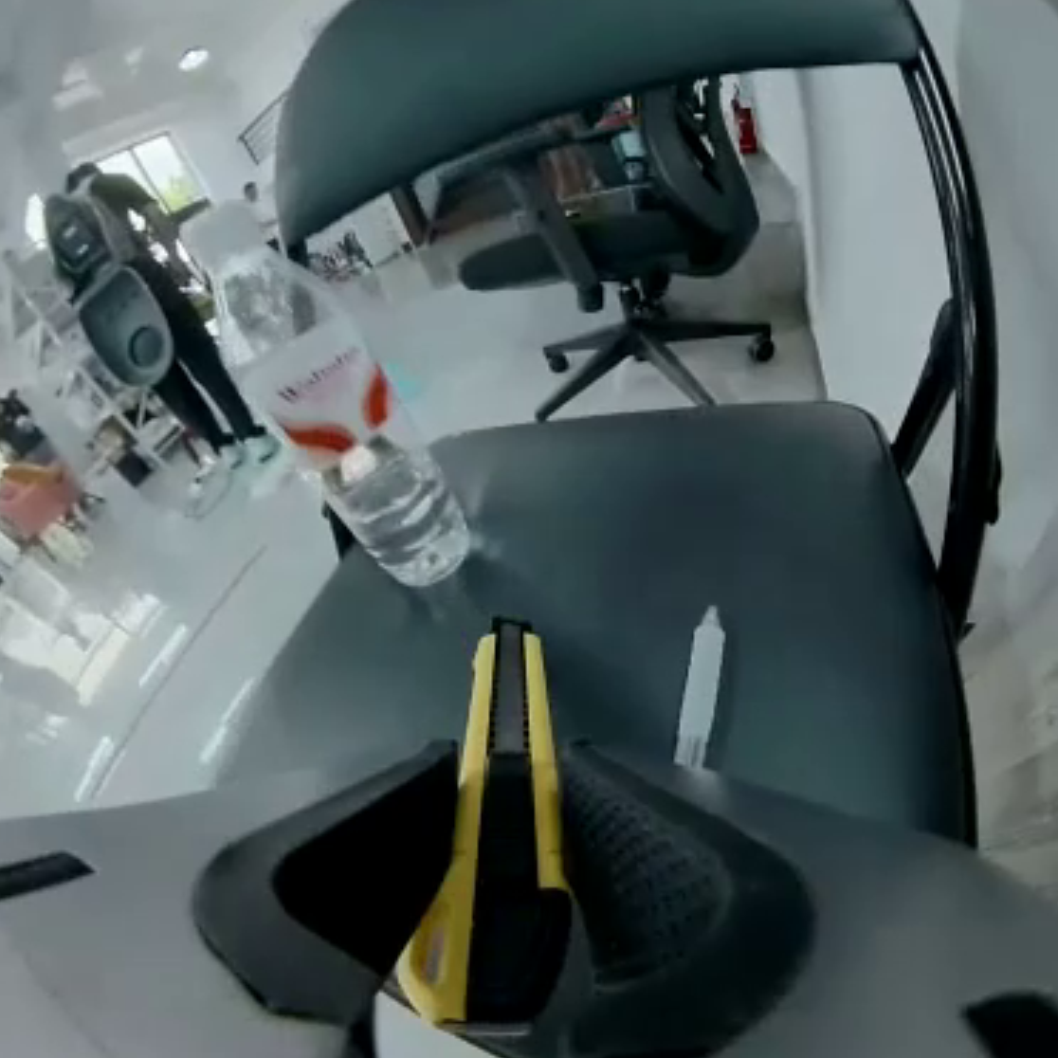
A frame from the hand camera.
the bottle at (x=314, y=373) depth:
6.6 in.
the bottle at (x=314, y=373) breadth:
2.1 in.
